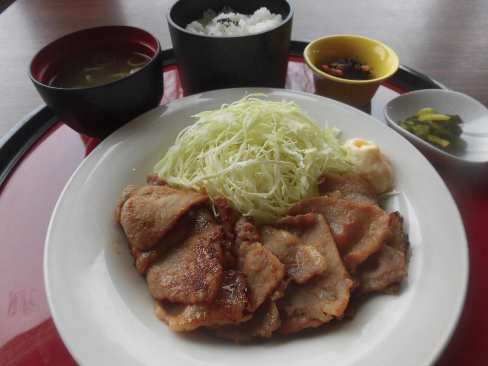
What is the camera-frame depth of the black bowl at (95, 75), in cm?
31.8
